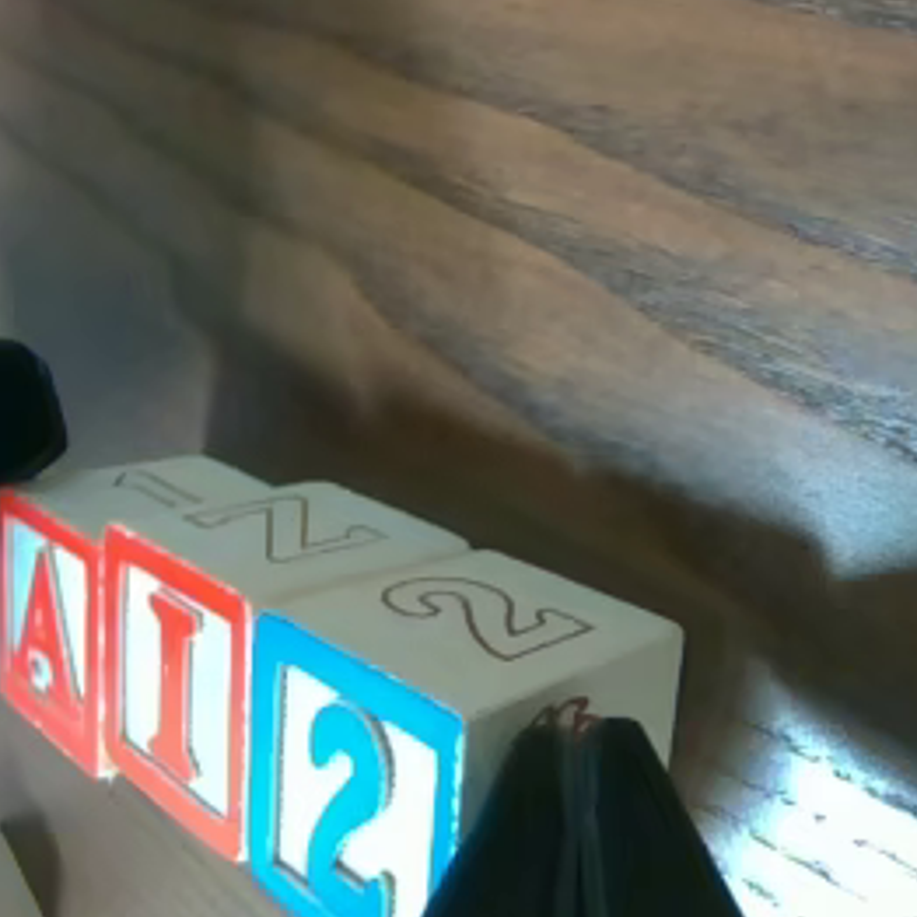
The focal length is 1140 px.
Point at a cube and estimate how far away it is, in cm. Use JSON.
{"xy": [428, 656], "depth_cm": 9.8}
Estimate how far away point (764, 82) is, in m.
0.100
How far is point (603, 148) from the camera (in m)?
0.113
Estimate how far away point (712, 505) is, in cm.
10.8
